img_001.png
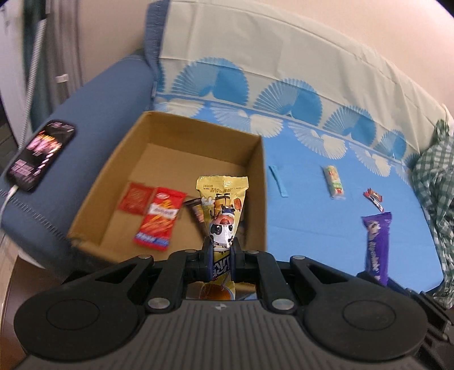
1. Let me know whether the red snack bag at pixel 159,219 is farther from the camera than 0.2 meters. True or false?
true
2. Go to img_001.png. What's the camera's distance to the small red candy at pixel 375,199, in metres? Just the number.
0.598
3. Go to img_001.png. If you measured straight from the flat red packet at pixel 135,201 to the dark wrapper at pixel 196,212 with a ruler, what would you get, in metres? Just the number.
0.124
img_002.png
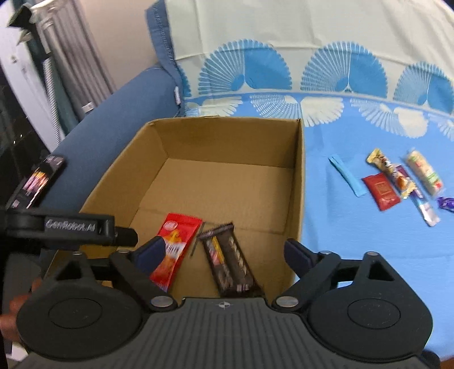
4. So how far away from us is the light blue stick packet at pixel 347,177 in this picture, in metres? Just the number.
0.352
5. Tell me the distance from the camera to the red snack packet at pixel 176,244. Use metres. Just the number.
0.294
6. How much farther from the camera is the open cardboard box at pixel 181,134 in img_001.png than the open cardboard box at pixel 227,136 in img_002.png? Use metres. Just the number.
0.131
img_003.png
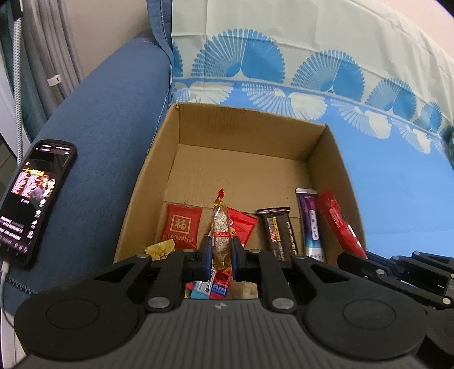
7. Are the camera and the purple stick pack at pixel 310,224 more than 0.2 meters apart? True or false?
true
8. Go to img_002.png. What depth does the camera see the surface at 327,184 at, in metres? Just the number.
0.357
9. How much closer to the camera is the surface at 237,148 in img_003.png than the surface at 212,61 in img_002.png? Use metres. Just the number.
0.119
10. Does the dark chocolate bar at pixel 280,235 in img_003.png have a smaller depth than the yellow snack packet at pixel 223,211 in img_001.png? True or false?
false
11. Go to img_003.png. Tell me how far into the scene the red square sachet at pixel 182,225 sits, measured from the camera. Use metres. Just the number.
0.302
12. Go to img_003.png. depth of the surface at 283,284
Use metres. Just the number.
0.070
